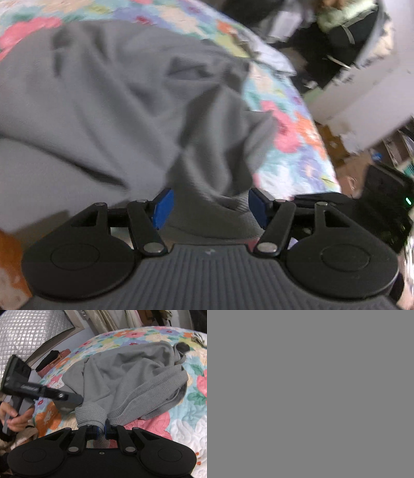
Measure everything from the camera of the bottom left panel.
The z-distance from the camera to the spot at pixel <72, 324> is 1086 mm.
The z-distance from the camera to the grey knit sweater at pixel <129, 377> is 226 mm.
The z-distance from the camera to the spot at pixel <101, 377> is 291 mm.
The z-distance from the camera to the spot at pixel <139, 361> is 220 mm.
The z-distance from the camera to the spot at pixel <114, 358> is 286 mm.
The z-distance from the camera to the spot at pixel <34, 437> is 270 mm.
